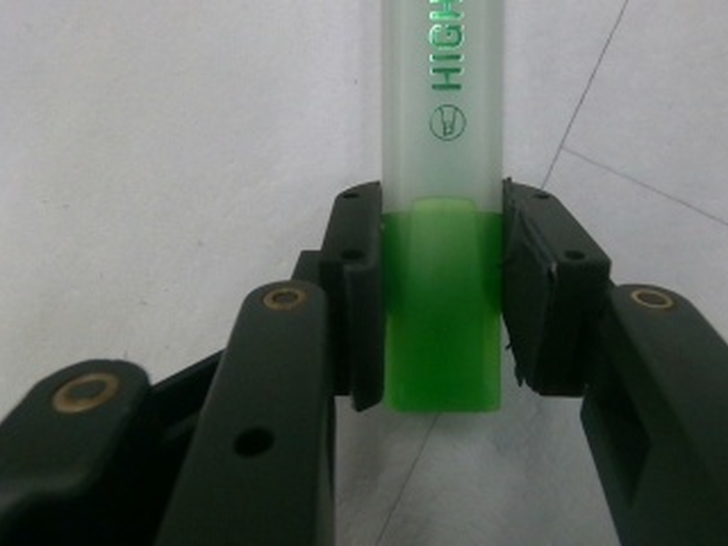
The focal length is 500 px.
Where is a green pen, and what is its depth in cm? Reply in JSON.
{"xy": [442, 32], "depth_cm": 8.9}
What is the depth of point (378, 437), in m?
0.107
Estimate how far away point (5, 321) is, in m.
0.108
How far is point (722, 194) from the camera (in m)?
0.107
